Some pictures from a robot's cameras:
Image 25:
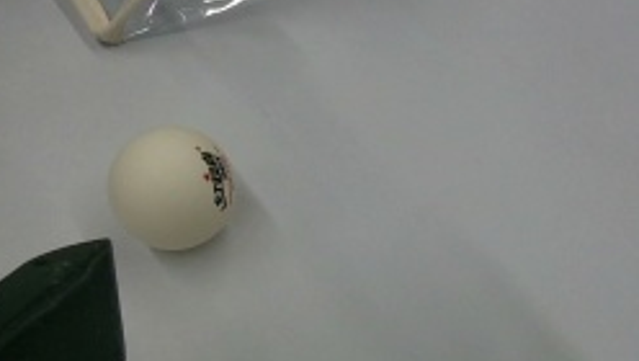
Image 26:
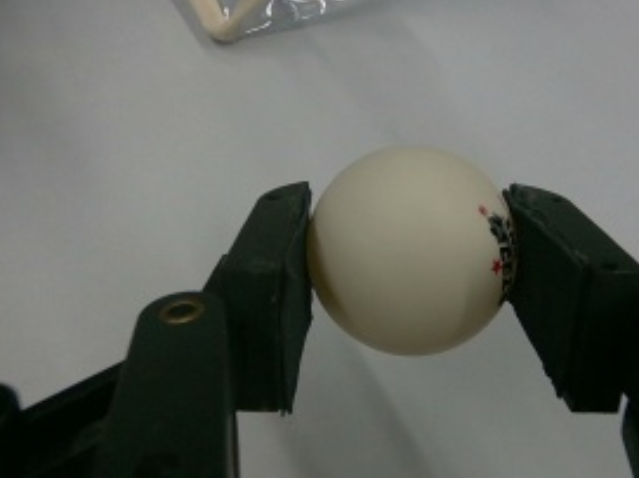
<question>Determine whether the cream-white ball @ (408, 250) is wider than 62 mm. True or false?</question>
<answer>False</answer>
